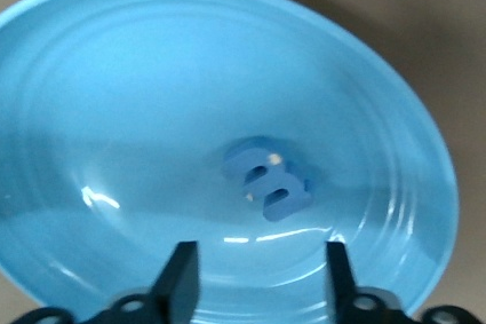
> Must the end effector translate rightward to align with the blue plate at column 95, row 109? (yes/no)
no
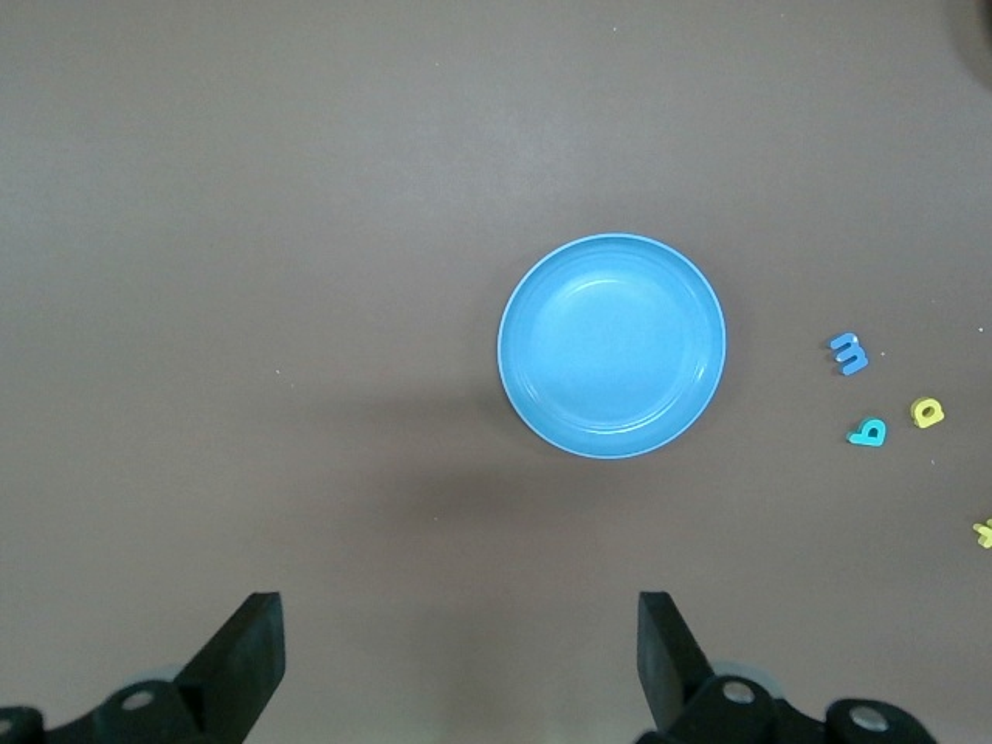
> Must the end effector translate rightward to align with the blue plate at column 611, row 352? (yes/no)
yes
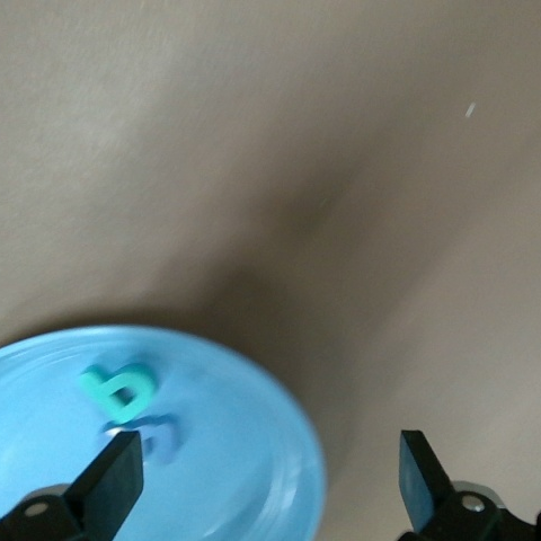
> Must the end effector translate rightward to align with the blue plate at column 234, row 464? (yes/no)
no
